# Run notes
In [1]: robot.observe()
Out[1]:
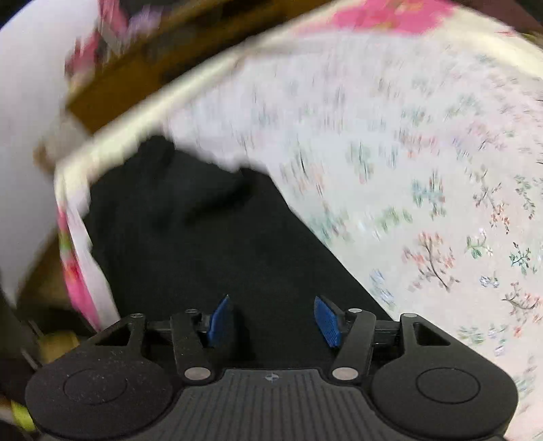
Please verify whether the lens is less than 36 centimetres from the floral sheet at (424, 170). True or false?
true

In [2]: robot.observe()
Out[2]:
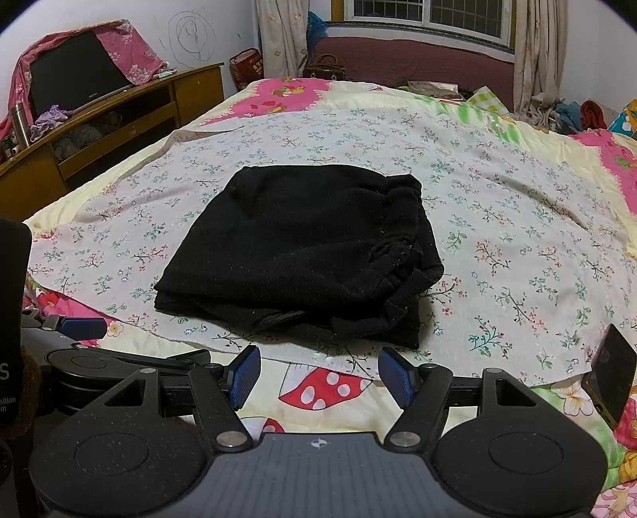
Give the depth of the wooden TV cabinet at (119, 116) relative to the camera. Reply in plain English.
The wooden TV cabinet at (119, 116) lies at roughly 84.3 centimetres from the camera.

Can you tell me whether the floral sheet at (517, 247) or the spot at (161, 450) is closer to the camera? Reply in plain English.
In this photo, of the floral sheet at (517, 247) and the spot at (161, 450), the one closer to the camera is the spot at (161, 450).

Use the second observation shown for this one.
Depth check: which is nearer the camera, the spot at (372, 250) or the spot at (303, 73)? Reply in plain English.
Between the spot at (303, 73) and the spot at (372, 250), the nearer to the camera turns out to be the spot at (372, 250).

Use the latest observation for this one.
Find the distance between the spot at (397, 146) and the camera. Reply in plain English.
In camera coordinates, the spot at (397, 146) has a depth of 53.4 centimetres.

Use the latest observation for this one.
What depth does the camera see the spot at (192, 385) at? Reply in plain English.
Measured from the camera, the spot at (192, 385) is 7.5 centimetres away.

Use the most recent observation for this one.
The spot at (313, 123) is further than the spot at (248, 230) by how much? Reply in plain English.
Depth-wise, the spot at (313, 123) exceeds the spot at (248, 230) by 33.5 centimetres.

